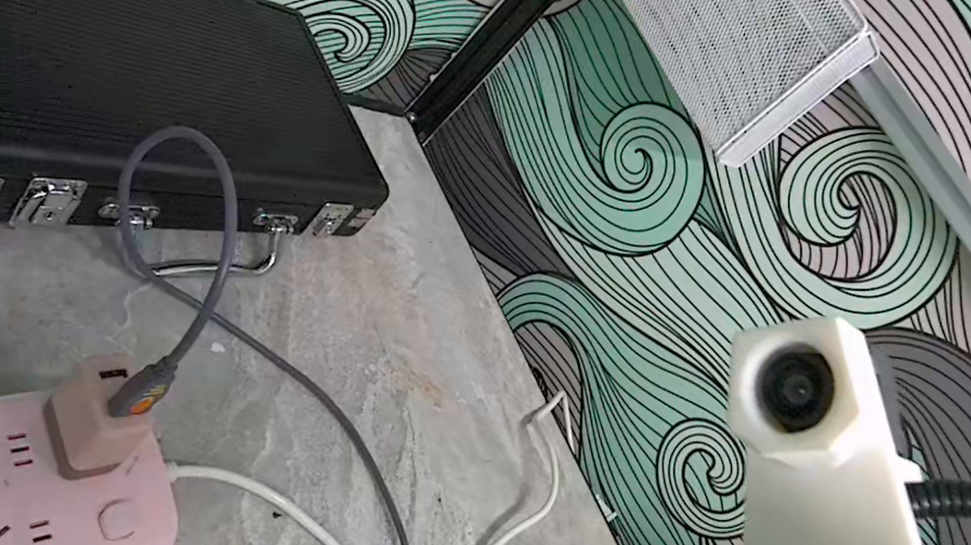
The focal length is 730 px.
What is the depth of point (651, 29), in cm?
65.3
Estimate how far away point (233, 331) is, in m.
0.499
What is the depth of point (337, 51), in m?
0.753
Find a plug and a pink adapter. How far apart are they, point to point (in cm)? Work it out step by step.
Plug: pixel (99, 439), depth: about 33.5 cm
Pink adapter: pixel (41, 520), depth: about 33.4 cm
Gap across the image: about 4.3 cm
Depth gap = 33.5 - 33.4 = 0.1 cm
Distance = sqrt(gap across the image^2 + depth gap^2) = sqrt(4.3^2 + 0.1^2) = 4.3 cm
